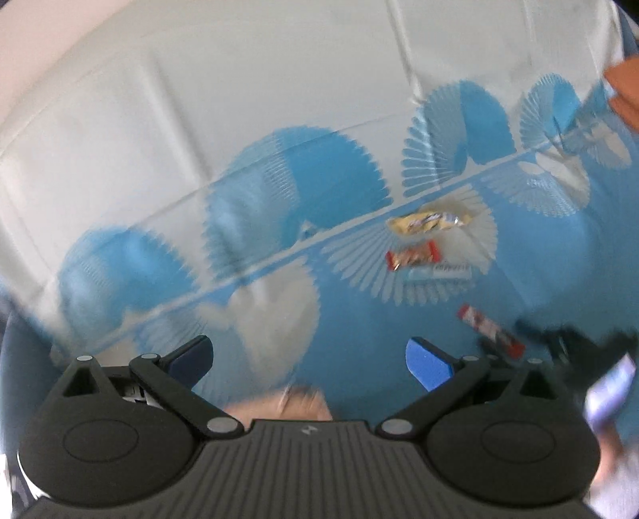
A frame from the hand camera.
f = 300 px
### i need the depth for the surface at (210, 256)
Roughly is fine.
0.39 metres

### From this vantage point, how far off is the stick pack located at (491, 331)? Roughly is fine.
0.31 metres

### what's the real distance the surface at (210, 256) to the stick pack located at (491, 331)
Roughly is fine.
0.38 metres

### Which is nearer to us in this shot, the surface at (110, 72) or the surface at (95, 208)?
the surface at (110, 72)

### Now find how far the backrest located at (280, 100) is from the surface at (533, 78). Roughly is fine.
0.50 metres

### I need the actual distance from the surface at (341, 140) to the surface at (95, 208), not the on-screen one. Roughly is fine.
0.35 metres

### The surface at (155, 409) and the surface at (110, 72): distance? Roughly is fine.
0.38 metres

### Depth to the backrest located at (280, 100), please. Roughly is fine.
0.32 metres

